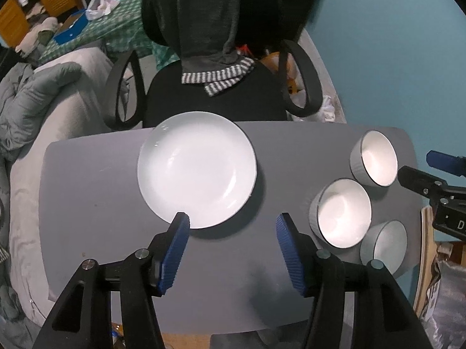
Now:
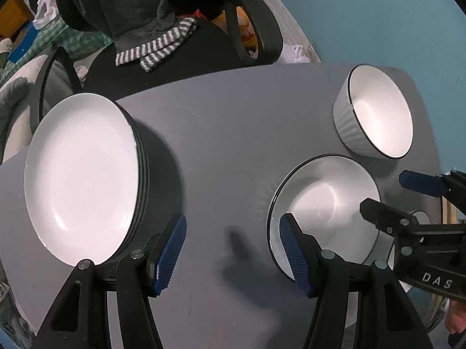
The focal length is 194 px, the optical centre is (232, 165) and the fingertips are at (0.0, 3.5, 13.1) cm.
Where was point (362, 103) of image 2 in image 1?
[368, 152]
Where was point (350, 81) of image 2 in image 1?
[363, 139]
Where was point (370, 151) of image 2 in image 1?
[368, 182]
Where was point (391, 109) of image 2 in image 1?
[386, 157]
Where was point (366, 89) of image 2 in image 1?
[372, 144]
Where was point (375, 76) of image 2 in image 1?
[379, 137]
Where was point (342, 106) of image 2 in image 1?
[356, 153]
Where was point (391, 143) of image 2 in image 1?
[382, 177]
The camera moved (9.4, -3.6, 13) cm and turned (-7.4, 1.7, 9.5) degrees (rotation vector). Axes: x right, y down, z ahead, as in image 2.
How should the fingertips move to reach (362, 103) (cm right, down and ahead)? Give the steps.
Match in image 1: (368, 152)
Lens distortion: too large to triangulate
Depth ≈ 19.8 cm
Right of the camera ≈ 16.8 cm
Down from the camera ≈ -8.0 cm
Offset = (right, down, depth) - fingertips = (16.8, -8.0, 19.8) - (0.0, 3.5, 13.1) = (16.8, -11.5, 6.7) cm
Is that point where the fingertips would close? no
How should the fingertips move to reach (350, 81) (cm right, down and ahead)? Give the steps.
Match in image 1: (363, 139)
Lens distortion: too large to triangulate
Depth ≈ 17.1 cm
Right of the camera ≈ 13.2 cm
Down from the camera ≈ -9.4 cm
Offset = (right, down, depth) - fingertips = (13.2, -9.4, 17.1) - (0.0, 3.5, 13.1) = (13.2, -12.9, 4.0) cm
Is that point where the fingertips would close? no
